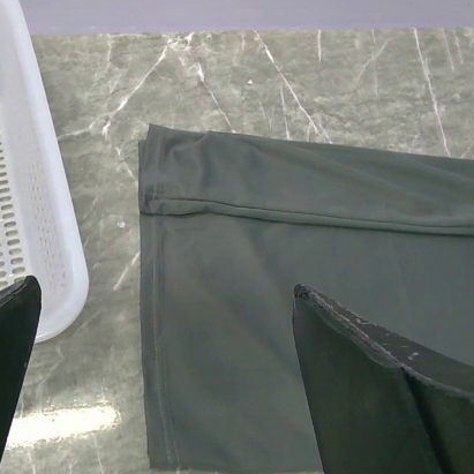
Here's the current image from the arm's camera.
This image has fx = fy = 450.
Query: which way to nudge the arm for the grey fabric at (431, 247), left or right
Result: Confirmed: right.
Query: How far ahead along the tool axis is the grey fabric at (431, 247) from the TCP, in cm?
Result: Approx. 20.8 centimeters.
